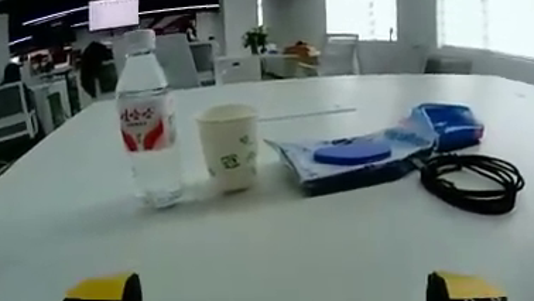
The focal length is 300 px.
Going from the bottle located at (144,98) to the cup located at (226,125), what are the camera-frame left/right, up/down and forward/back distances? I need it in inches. right 2.8 in, then down 0.9 in, then forward 1.5 in
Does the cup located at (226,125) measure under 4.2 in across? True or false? true
